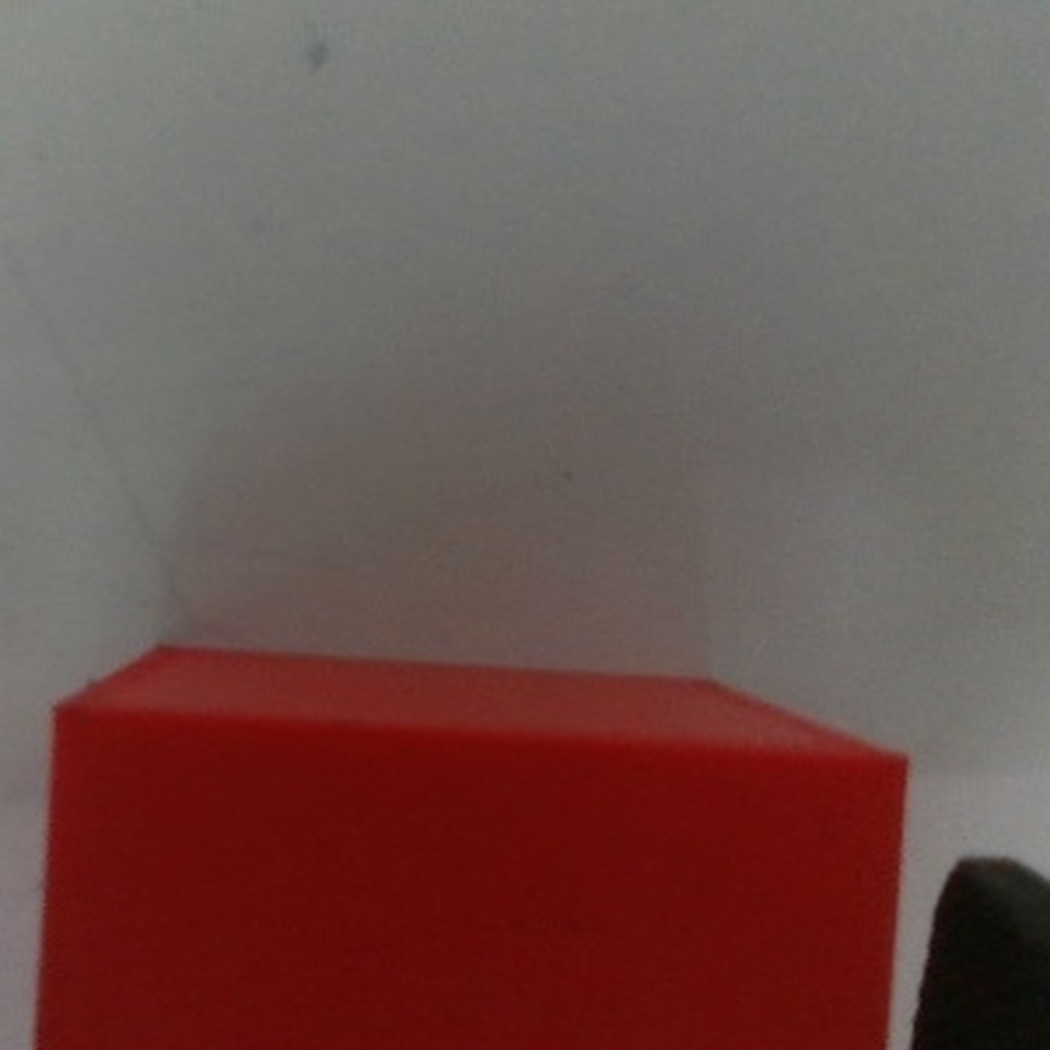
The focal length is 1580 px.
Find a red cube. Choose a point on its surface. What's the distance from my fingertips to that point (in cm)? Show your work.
Where the fingertips would meet: at (431, 989), depth ≈ 11.9 cm
Red cube: at (470, 939), depth ≈ 9.8 cm
Forward = object depth − fingertip depth = 9.8 − 11.9 = -2.1 cm
Right of the fingertips ≈ 0.1 cm
Down from the fingertips ≈ -0.8 cm
Total distance = √(forward² + right² + down²) = √((-2.1)² + 0.1² + (-0.8)²) = 2.2 cm
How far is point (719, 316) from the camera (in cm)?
13.9
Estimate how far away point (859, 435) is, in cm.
14.0
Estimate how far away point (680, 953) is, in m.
0.099
